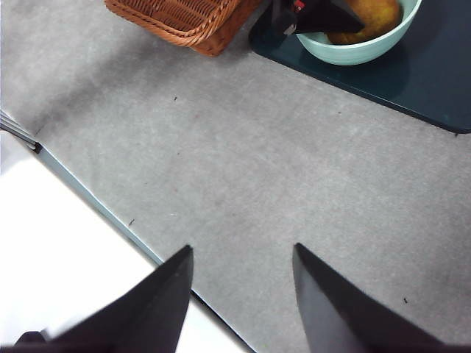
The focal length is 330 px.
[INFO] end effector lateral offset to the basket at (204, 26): 3.8 cm to the left
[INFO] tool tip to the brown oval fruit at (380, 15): 28.6 cm
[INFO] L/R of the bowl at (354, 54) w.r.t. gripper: right
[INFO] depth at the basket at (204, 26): 34.4 cm
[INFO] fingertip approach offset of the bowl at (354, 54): 21.5 cm
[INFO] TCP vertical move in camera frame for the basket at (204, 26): up
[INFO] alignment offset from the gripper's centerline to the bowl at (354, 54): 10.1 cm to the right / 6.5 cm up
